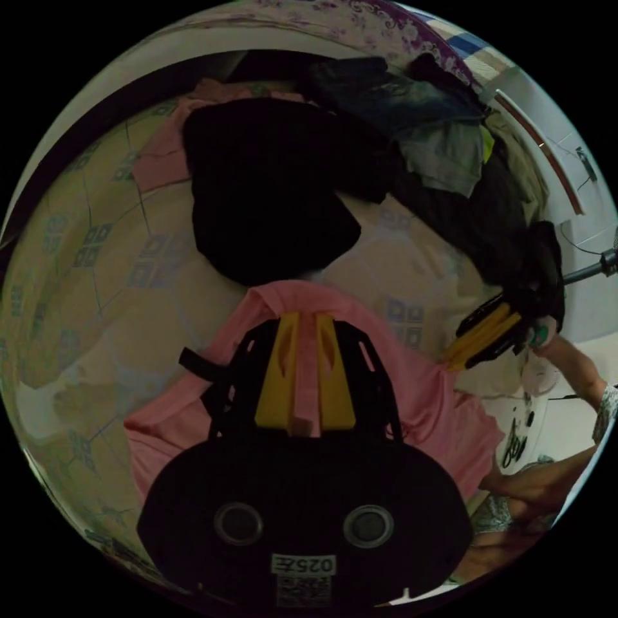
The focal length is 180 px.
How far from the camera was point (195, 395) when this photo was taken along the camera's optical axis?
19.3 cm

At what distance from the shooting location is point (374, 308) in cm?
30.3

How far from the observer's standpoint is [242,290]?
24.7cm

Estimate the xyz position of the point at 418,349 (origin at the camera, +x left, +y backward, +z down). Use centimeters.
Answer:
(-21.3, -32.0, 6.7)

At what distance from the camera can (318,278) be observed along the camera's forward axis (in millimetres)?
281

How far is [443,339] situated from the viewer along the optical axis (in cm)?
35.4

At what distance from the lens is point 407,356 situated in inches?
12.11

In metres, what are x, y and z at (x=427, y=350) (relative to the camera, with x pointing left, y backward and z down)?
(-0.243, -0.330, 0.072)

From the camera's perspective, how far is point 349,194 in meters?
0.344

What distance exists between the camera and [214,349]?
0.213 meters

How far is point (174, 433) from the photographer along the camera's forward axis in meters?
0.177
